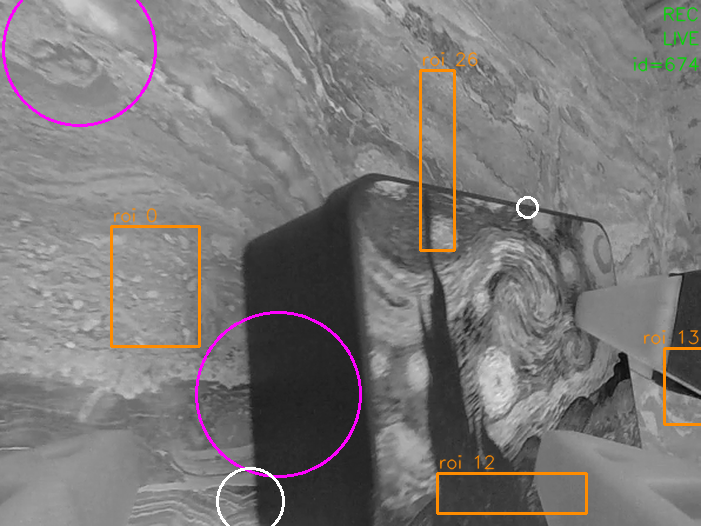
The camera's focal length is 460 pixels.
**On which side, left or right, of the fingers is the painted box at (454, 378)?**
Right

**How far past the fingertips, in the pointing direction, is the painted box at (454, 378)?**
About 5.0 centimeters

